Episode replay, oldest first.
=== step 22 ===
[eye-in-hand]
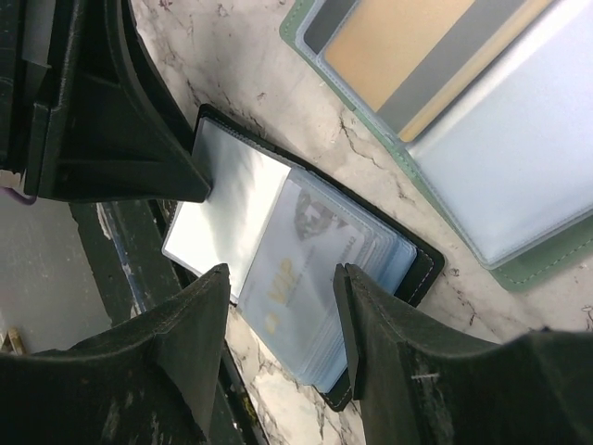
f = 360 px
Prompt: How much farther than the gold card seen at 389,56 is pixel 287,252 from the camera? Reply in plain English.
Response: Along the viewing axis, pixel 287,252 lies beyond the gold card seen at 389,56 by 4.4 cm.

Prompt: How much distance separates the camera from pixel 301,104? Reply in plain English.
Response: Measured from the camera, pixel 301,104 is 18.6 cm away.

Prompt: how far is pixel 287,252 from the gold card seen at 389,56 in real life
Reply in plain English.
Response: The 3D distance between the gold card seen at 389,56 and pixel 287,252 comes to 10.0 cm.

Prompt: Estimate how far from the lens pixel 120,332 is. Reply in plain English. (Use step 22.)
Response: The distance from the camera to pixel 120,332 is 8.3 cm.

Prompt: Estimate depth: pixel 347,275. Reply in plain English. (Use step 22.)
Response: Along the camera's viewing axis, pixel 347,275 is 13.4 cm out.

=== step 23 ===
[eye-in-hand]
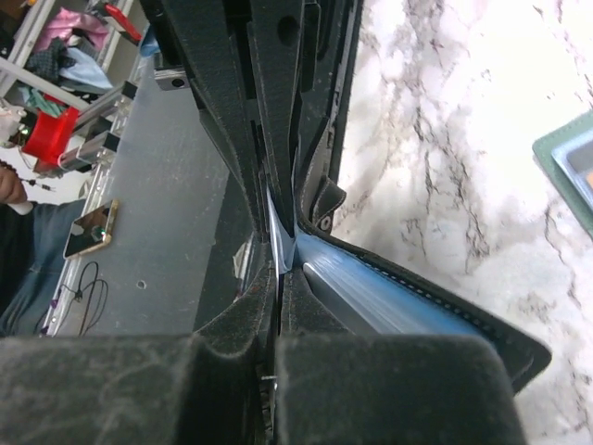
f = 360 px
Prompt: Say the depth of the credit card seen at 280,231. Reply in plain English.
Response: The credit card seen at 280,231 appears at a camera distance of 13.9 cm.

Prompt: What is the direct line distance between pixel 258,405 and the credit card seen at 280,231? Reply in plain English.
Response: The direct distance between pixel 258,405 and the credit card seen at 280,231 works out to 8.1 cm.

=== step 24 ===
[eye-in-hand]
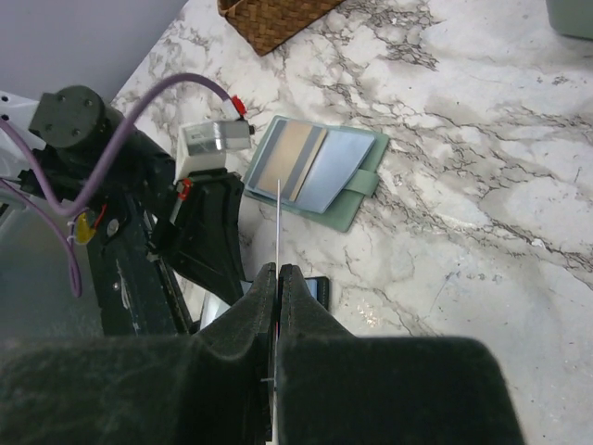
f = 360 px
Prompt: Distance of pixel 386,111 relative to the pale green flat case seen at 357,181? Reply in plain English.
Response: The distance separating the pale green flat case seen at 357,181 and pixel 386,111 is roughly 8.4 cm.

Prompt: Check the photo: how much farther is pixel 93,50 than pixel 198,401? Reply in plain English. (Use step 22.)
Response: Pixel 93,50 is farther from the camera than pixel 198,401 by 2.7 cm.

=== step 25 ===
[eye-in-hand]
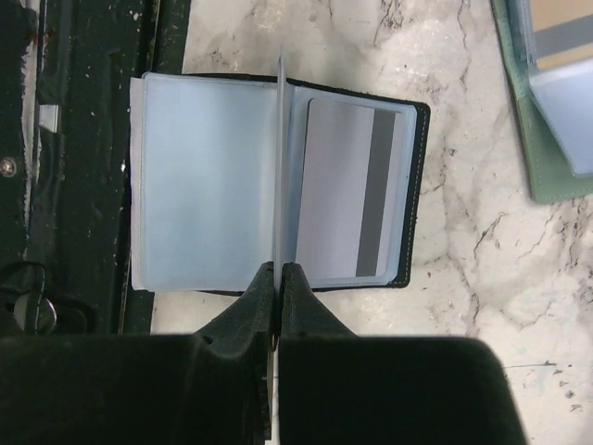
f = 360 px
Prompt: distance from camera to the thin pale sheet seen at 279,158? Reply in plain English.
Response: The camera depth at the thin pale sheet seen at 279,158 is 16.2 cm.

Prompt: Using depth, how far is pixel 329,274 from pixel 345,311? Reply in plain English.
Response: Measured point to point, pixel 329,274 and pixel 345,311 are 5.0 cm apart.

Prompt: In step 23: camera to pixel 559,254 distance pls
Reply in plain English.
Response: Measured from the camera, pixel 559,254 is 18.7 cm away.

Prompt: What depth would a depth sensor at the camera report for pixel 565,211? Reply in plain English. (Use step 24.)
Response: Pixel 565,211 is at a depth of 25.5 cm.

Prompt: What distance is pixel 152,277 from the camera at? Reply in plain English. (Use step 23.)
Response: Pixel 152,277 is at a depth of 45.0 cm.

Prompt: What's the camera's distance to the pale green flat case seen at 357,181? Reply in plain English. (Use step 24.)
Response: The pale green flat case seen at 357,181 appears at a camera distance of 34.0 cm.

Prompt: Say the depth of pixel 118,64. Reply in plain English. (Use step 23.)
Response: The distance between the camera and pixel 118,64 comes out to 186.6 cm.

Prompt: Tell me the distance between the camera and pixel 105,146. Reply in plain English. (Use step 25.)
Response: Pixel 105,146 has a depth from the camera of 22.5 cm.

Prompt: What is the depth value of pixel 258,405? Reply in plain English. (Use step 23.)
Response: Judging by eye, pixel 258,405 is 6.4 cm from the camera.

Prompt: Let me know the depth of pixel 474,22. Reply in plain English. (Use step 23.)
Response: Judging by eye, pixel 474,22 is 26.4 cm from the camera.

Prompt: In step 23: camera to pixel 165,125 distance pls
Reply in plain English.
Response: The image puts pixel 165,125 at a depth of 57.5 cm.

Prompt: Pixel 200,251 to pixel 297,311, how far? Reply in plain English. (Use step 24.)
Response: The 3D distance between pixel 200,251 and pixel 297,311 comes to 27.0 cm.

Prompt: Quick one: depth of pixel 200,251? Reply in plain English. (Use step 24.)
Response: Pixel 200,251 is at a depth of 34.8 cm.

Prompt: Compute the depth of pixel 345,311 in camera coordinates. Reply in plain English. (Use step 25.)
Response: Pixel 345,311 has a depth from the camera of 22.5 cm.

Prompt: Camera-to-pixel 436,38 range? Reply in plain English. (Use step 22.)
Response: In camera coordinates, pixel 436,38 has a depth of 13.0 cm.

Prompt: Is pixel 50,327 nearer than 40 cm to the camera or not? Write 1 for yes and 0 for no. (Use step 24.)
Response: 0

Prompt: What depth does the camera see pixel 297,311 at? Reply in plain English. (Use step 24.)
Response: The distance between the camera and pixel 297,311 comes out to 9.4 cm.

